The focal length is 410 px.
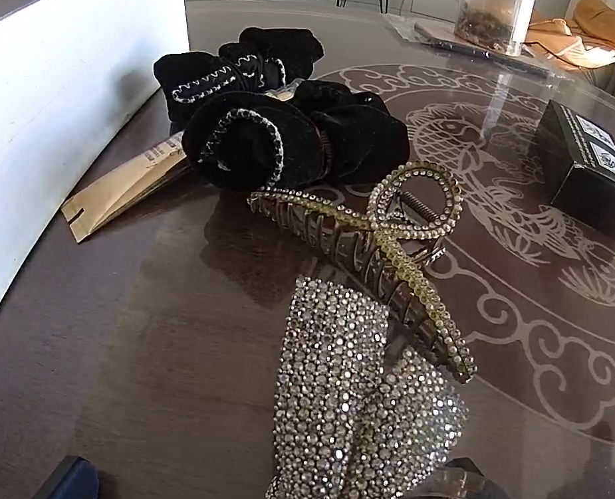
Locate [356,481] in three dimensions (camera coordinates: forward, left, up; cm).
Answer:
(5.9, -0.9, -3.7)

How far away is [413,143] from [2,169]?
208 millimetres

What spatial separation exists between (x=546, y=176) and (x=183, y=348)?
0.764ft

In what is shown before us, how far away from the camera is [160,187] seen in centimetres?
18.1

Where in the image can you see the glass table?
(155, 363)

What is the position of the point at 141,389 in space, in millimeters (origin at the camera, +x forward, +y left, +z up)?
(118, 53, -43)

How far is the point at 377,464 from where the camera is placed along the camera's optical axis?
0.198 ft

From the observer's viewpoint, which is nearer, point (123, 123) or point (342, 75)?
point (123, 123)

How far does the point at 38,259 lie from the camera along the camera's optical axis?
0.153m

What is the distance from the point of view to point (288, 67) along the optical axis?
22.6 centimetres

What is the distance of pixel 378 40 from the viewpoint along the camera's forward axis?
1.249ft

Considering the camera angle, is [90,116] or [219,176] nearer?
[219,176]

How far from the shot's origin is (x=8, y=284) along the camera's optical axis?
139mm

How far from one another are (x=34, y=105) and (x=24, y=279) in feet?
0.253

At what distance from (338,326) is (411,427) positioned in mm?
22

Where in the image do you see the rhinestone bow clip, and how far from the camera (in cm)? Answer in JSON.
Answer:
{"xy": [328, 482], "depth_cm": 5.8}

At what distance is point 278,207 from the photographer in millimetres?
156

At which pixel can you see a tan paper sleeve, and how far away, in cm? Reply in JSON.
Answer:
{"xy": [122, 190], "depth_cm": 17.3}

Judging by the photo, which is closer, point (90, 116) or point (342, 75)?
point (90, 116)

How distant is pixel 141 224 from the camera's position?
0.169 metres

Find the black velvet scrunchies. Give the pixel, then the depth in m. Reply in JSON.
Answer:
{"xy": [274, 130], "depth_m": 0.132}
